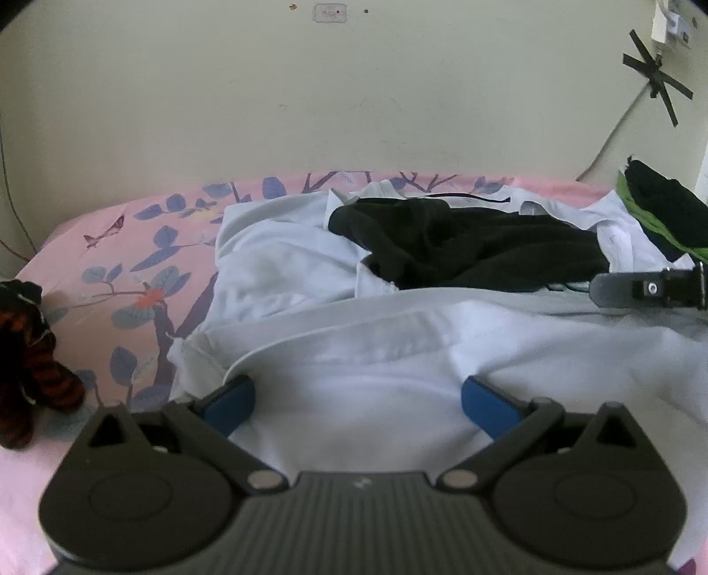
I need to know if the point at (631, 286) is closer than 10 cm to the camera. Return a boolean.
false
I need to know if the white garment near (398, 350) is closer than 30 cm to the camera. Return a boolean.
true
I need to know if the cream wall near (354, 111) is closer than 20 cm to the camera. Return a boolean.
false
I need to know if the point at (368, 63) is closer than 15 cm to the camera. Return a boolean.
false
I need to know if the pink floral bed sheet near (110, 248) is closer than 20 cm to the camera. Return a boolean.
false
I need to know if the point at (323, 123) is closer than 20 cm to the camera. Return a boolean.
false
